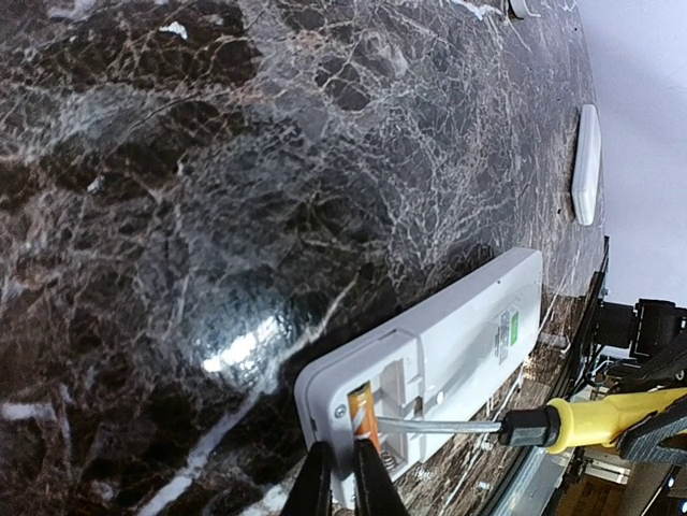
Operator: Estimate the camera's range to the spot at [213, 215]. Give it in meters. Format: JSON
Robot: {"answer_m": 0.073}
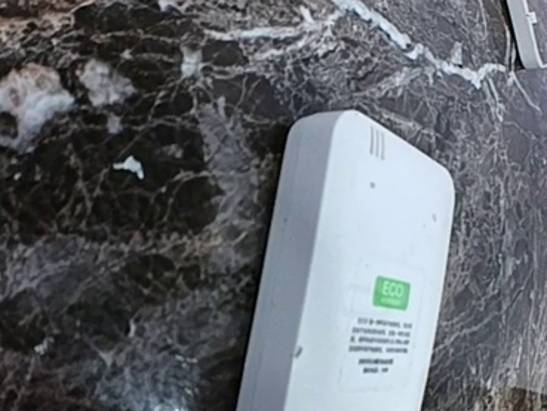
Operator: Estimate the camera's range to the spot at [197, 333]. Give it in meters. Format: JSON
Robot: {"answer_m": 0.100}
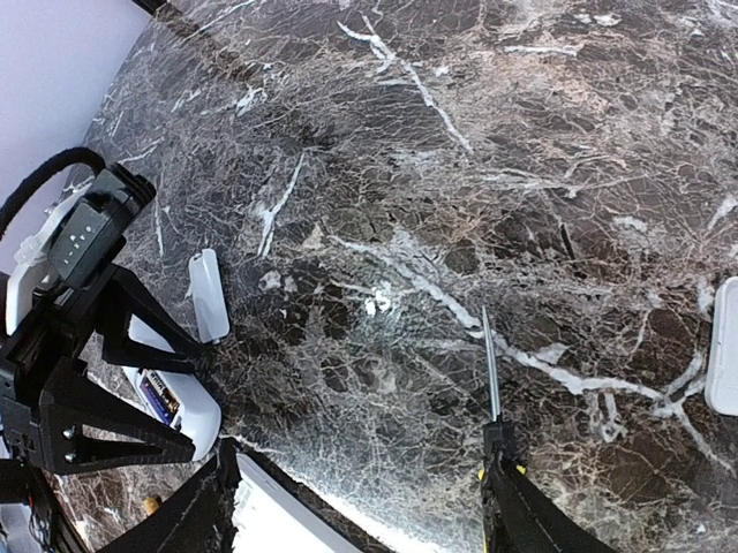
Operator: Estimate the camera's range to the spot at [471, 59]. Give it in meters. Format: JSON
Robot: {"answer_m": 0.201}
